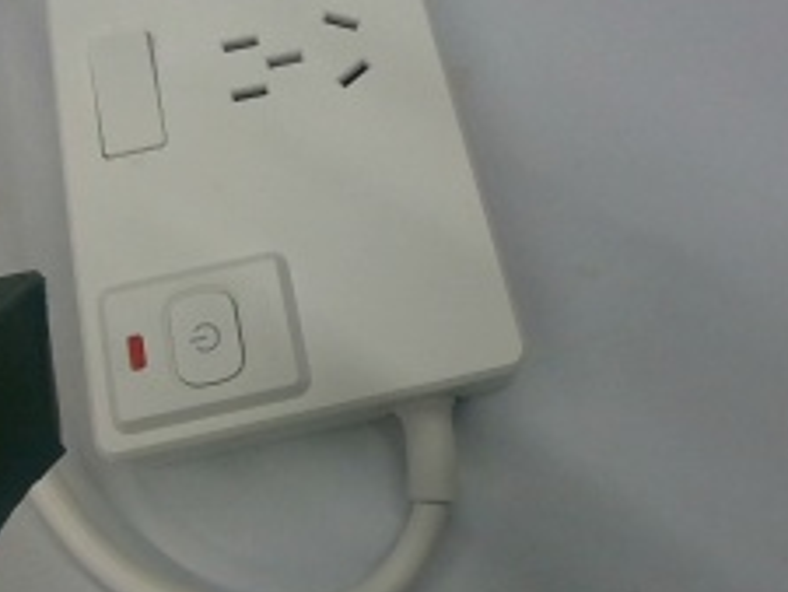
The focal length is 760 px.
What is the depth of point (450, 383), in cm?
14.8
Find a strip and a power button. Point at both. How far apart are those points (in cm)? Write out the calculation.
Strip: at (281, 145), depth ≈ 16.3 cm
Power button: at (201, 338), depth ≈ 14.9 cm
Offset across the image ≈ 4.2 cm
Depth offset = 16.3 - 14.9 = 1.4 cm
Total distance = sqrt(offset across the image^2 + depth offset^2) = sqrt(4.2^2 + 1.4^2) = 4.4 cm
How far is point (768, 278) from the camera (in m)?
0.176
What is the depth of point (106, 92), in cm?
16.8
